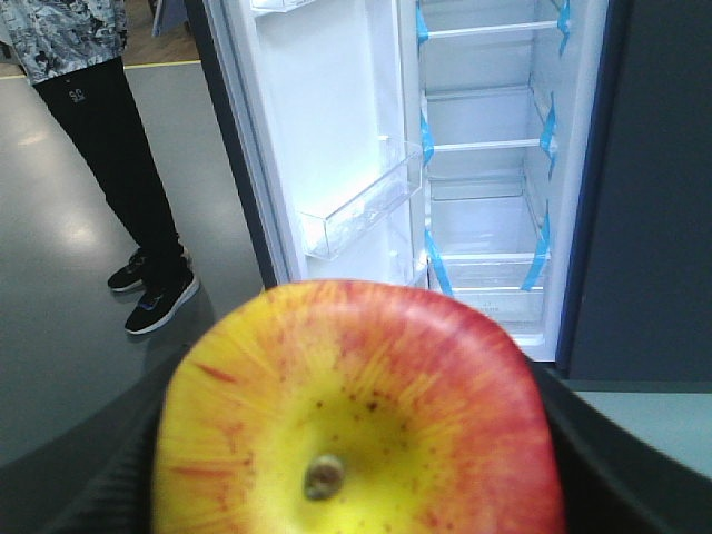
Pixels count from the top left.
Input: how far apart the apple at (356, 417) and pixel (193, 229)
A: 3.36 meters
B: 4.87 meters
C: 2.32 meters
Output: C
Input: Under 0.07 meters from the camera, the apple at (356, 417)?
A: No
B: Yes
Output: A
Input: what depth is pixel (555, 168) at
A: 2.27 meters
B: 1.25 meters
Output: B
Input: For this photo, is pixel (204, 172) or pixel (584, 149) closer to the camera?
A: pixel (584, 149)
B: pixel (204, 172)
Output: A
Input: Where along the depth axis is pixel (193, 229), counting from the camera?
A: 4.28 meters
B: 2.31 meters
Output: B
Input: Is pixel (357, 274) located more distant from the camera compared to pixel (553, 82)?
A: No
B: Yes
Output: A
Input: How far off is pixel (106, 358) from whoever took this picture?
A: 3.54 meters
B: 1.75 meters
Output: B
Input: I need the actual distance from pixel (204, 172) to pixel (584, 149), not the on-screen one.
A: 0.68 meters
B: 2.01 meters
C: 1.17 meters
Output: B
